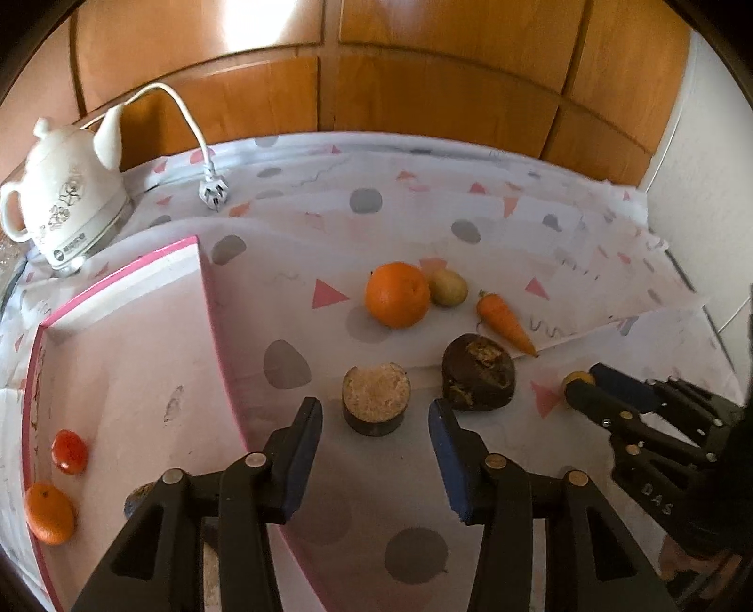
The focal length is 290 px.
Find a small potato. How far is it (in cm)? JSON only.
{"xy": [447, 287], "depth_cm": 19.0}
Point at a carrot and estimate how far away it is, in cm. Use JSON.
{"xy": [504, 323], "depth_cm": 18.4}
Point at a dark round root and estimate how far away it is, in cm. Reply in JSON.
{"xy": [478, 372], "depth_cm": 14.5}
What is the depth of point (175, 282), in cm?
18.3
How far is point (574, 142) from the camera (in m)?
0.36
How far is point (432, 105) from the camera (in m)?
0.32
